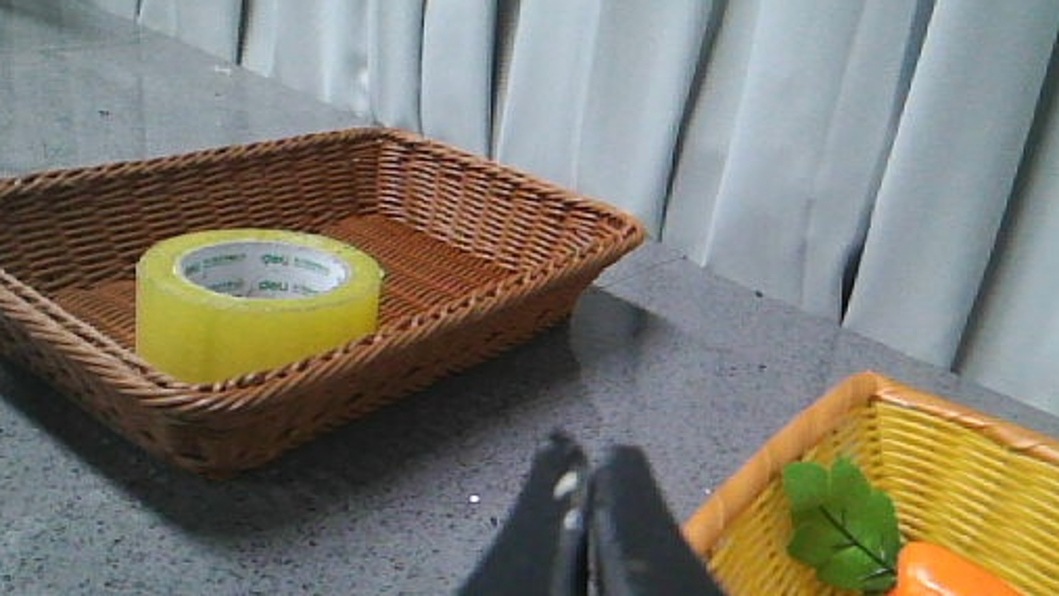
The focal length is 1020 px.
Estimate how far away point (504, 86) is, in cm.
86.3
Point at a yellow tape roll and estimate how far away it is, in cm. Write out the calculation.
Location: (232, 302)
Opposite edges: (136, 305), (377, 305)
Size in pixels = 377 - 136 = 241 px
Physical size ≈ 10.3 cm
Depth = focal length × physical size / size in pixels = 1020 × 10.3 / 241 = 43.6 cm
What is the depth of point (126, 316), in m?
0.525
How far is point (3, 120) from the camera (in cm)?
79.3
